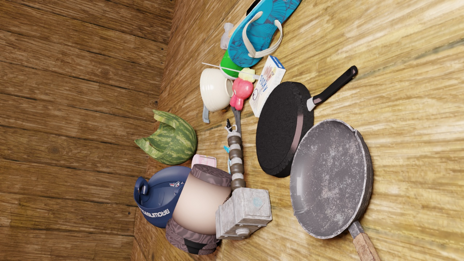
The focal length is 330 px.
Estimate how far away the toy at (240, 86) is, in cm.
102.2
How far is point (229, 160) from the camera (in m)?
1.01
